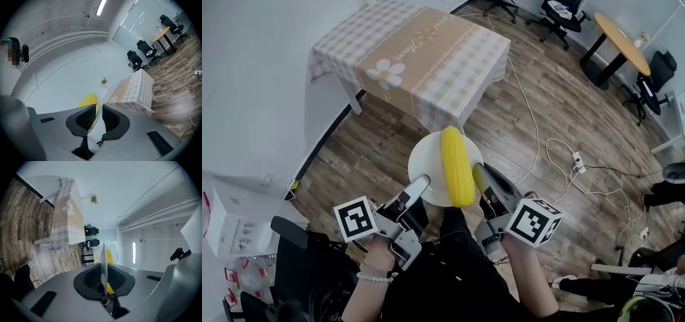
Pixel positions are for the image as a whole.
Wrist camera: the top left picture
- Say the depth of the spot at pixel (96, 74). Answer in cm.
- 135.3 cm or so.
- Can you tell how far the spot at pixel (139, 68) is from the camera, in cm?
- 220.8 cm.
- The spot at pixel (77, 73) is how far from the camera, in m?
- Somewhere near 1.191 m.
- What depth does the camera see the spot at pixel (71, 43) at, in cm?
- Approximately 161.1 cm.
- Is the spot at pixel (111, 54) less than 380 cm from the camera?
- Yes.
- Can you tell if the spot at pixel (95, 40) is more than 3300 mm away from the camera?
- No.
